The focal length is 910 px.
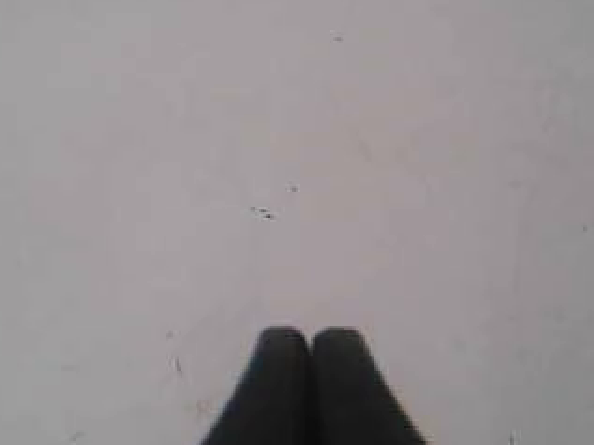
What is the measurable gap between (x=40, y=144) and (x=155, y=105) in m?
0.047

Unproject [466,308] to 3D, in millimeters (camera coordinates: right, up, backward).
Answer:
(52, -26, -286)

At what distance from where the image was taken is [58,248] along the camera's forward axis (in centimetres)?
31.5

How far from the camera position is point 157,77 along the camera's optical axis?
37.8cm

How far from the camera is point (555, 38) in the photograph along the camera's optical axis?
0.383 meters

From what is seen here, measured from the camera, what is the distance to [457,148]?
0.338 meters

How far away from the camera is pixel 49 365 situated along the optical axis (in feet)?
0.925

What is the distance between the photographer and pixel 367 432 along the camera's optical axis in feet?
0.297

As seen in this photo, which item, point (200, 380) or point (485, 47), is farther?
point (485, 47)

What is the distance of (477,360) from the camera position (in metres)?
0.272

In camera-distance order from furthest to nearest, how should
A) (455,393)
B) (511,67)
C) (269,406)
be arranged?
(511,67) > (455,393) > (269,406)

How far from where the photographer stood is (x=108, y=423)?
26.7 cm

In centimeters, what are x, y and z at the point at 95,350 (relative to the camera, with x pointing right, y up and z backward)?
(-6.1, -3.9, -28.5)

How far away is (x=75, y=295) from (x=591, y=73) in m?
0.217

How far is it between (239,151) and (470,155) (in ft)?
0.281

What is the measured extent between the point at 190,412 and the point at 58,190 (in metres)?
0.109

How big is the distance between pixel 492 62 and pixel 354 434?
1.000 ft

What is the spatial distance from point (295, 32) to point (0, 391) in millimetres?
198

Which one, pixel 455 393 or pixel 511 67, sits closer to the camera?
pixel 455 393

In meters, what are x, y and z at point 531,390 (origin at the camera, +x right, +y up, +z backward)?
(0.066, -0.047, -0.265)

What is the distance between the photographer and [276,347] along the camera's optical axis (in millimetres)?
112

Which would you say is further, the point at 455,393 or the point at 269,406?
the point at 455,393

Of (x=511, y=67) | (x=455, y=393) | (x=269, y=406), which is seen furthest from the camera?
(x=511, y=67)
